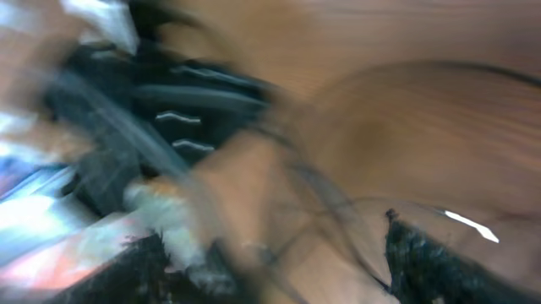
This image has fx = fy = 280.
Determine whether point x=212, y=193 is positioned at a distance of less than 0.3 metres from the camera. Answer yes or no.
no

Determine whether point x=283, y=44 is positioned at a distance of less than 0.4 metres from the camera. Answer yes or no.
no

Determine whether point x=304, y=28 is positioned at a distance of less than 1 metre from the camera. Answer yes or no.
yes

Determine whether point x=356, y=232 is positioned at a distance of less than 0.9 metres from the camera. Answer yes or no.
yes

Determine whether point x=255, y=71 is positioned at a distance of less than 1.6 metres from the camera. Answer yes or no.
yes

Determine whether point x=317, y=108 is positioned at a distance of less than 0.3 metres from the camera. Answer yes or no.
no

